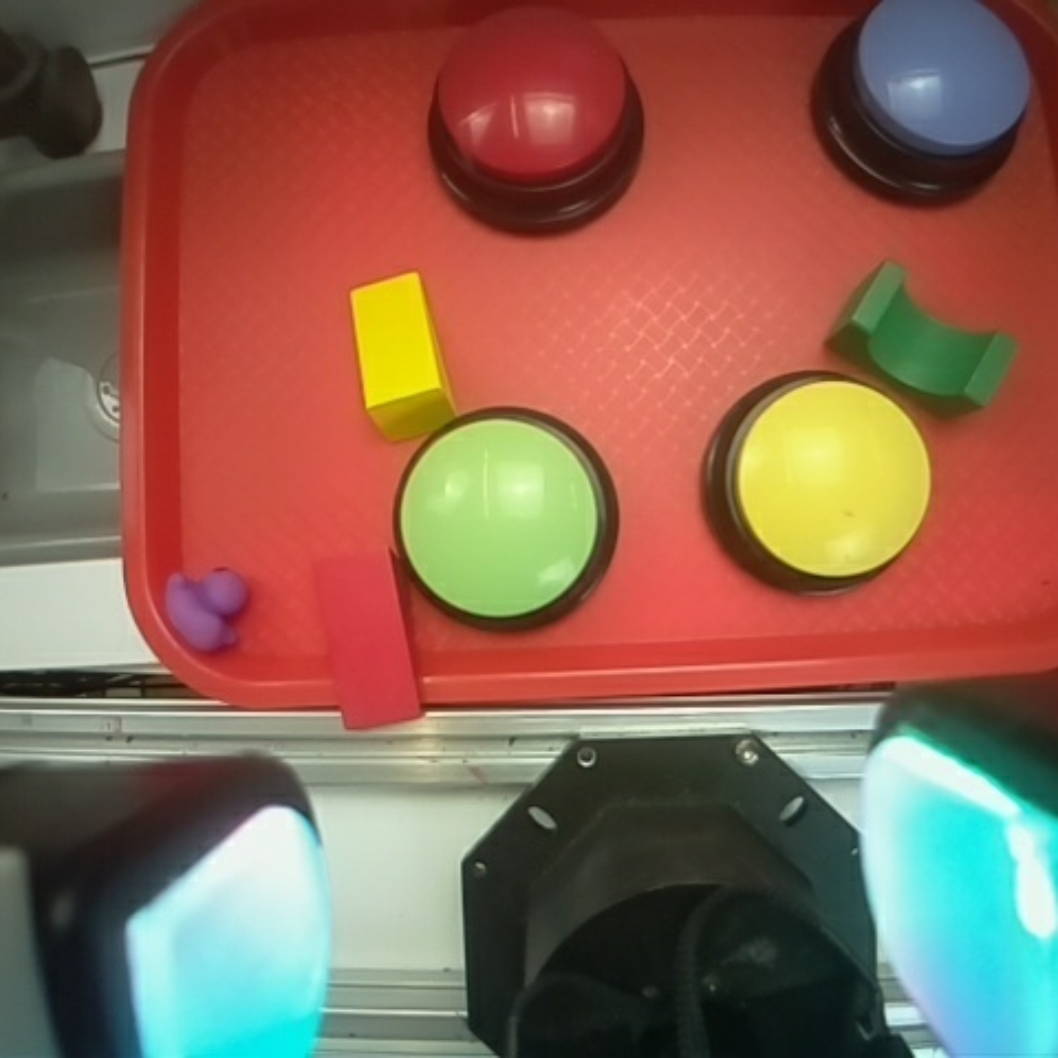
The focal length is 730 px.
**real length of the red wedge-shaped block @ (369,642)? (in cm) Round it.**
6 cm, roughly.

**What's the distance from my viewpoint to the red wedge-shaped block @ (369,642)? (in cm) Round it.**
Looks like 27 cm.

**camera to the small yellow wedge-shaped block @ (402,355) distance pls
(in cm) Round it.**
Estimated at 27 cm.

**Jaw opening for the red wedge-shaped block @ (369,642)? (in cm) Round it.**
Close to 3 cm.

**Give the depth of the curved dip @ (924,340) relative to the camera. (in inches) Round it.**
Roughly 11 in.

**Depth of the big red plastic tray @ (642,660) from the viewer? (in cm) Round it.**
Approximately 29 cm.

